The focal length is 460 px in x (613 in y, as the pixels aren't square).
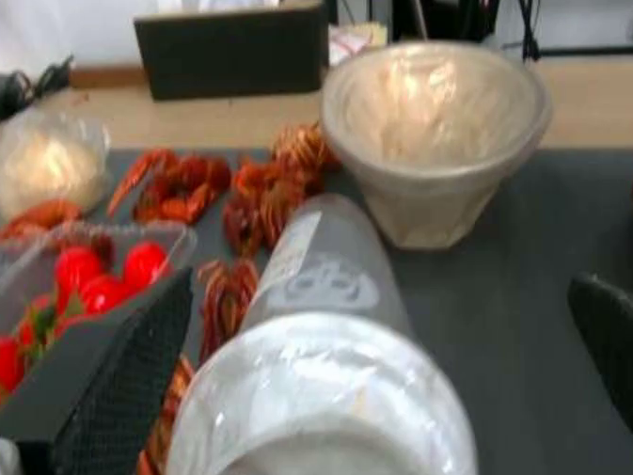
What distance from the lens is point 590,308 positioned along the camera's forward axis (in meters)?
0.107

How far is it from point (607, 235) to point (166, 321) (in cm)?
30.2

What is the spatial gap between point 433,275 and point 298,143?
0.168 metres

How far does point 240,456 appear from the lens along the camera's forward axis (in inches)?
4.19

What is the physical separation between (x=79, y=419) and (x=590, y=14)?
2.983 m

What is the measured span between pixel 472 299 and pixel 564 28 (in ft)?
8.981

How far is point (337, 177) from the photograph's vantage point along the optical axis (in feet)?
1.302

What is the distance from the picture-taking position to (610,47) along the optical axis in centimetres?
246.9

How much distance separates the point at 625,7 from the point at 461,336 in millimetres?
2845

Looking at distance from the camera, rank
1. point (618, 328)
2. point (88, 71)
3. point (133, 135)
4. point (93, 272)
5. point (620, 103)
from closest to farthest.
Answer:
point (618, 328) < point (93, 272) < point (620, 103) < point (133, 135) < point (88, 71)

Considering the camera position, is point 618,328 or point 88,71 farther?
point 88,71

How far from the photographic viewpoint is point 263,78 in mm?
612

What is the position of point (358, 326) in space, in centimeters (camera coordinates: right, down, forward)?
(1.1, 1.8, 11.9)

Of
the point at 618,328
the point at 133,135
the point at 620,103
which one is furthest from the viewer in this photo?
the point at 133,135

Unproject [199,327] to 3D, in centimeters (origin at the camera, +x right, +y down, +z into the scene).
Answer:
(-6.8, 4.0, 27.1)

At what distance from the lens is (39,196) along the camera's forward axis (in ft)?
1.222

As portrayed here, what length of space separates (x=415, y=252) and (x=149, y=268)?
6.70 inches

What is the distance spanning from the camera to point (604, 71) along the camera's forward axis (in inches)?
21.26

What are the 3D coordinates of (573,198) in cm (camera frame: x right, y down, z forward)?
(19.6, -2.2, 33.8)

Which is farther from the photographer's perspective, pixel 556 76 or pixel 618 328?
pixel 556 76

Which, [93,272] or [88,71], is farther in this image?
[88,71]

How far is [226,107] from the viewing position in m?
0.586

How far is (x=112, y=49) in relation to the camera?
0.721 m
